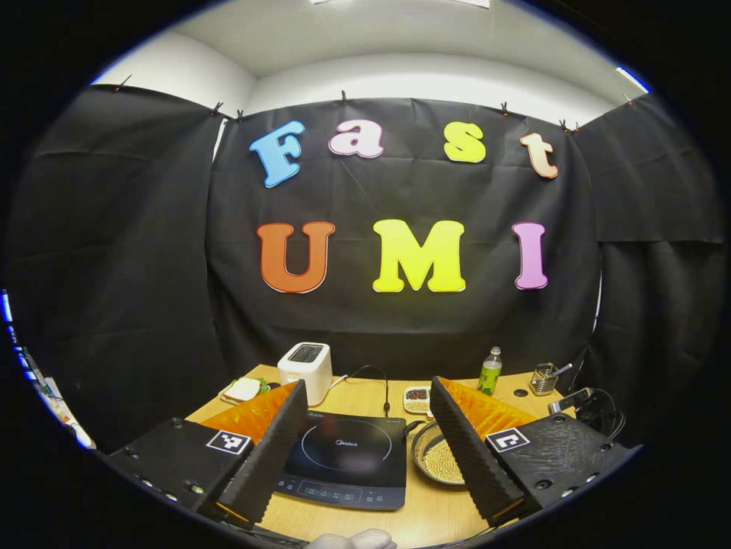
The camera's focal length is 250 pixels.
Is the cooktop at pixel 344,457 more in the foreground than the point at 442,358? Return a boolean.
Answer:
true
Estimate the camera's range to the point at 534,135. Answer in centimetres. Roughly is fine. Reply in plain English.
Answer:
The depth of the point at 534,135 is 83 centimetres.
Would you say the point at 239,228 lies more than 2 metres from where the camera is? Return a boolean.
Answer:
false
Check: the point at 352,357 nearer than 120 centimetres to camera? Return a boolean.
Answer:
true
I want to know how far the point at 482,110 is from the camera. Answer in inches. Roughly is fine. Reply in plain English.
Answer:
The camera is separated from the point at 482,110 by 33 inches.
